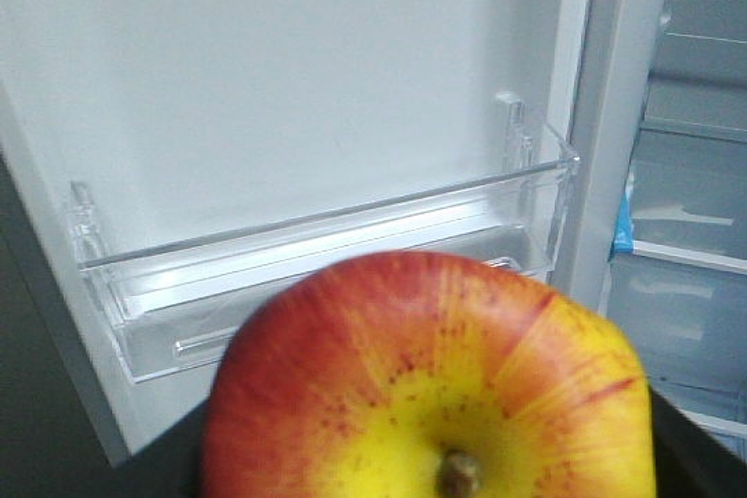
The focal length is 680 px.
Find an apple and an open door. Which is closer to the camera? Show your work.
Apple: pixel (429, 425), depth ≈ 8.8 cm
Open door: pixel (278, 87), depth ≈ 39.1 cm
Depths: 8.8 < 39.1
Answer: apple
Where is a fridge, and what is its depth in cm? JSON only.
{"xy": [733, 157], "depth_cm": 101.5}
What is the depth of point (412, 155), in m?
0.455
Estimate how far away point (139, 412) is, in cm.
43.8
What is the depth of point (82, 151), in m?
0.360
